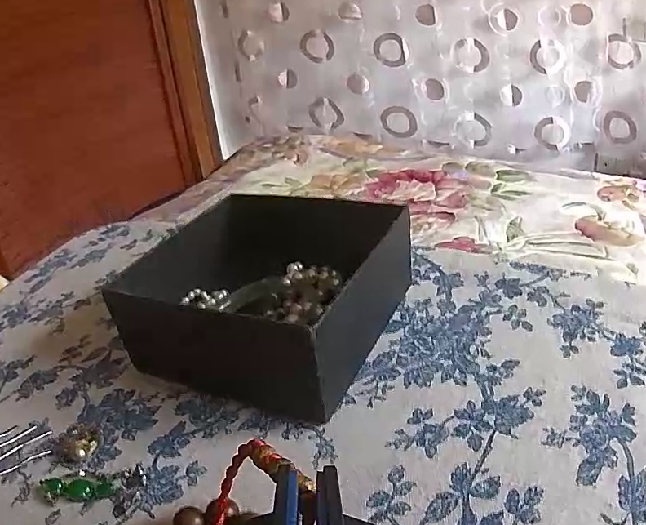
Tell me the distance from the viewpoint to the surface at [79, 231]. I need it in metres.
1.097

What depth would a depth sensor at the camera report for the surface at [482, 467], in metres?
0.192

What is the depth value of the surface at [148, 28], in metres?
1.234

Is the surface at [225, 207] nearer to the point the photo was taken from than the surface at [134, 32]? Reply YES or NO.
YES.

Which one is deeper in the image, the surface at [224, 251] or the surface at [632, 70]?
surface at [632, 70]

